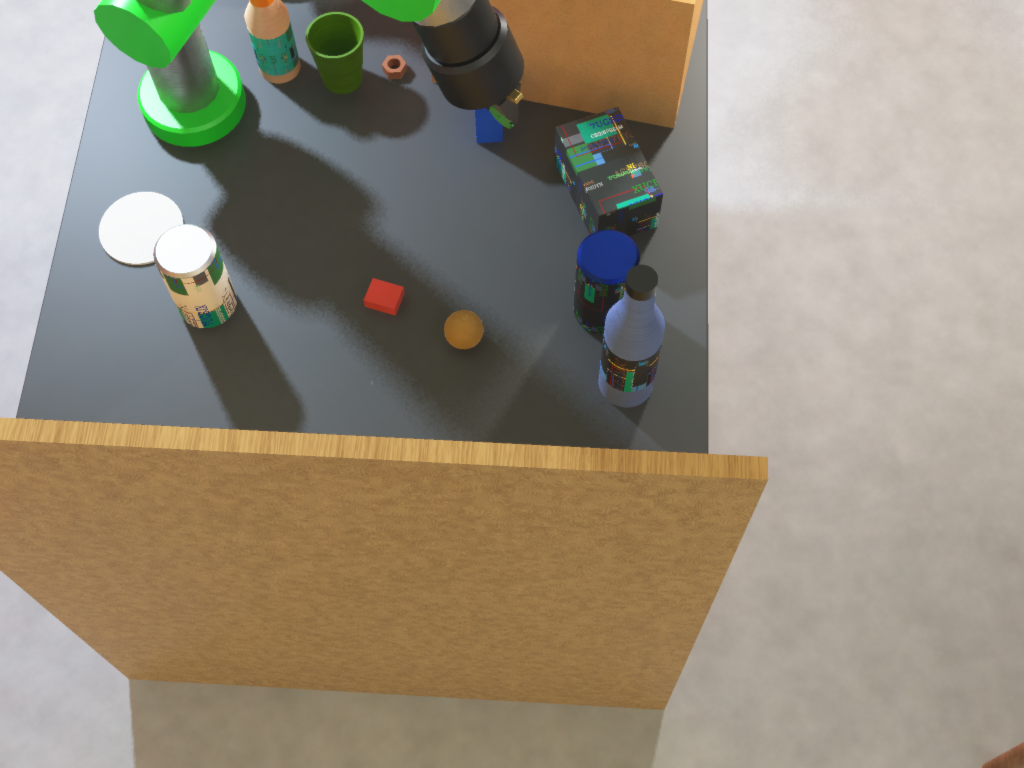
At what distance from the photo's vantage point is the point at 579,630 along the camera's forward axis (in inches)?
61.66

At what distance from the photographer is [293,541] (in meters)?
1.327

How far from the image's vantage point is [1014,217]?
227.4 cm

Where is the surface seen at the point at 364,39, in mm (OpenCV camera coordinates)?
(-183, -428, 1689)

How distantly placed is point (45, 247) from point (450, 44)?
4.179 feet

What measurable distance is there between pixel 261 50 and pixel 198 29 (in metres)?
0.106

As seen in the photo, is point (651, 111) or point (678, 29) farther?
point (651, 111)

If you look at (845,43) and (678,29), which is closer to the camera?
(678,29)

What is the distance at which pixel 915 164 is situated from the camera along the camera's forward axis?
232.0cm

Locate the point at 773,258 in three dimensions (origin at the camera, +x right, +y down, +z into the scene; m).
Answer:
(0.432, -0.207, 2.245)

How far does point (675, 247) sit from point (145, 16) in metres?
0.630

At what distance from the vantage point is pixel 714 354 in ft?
7.124

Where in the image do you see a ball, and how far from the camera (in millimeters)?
(463, 329), 1470 millimeters

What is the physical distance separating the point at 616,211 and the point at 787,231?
0.840 meters

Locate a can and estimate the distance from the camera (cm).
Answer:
[602, 276], 140.4 cm

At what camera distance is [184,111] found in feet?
5.248

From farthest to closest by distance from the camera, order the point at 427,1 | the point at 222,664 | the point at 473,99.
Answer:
the point at 222,664 > the point at 473,99 > the point at 427,1

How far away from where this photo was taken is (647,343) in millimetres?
1345

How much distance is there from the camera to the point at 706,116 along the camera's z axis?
1635mm
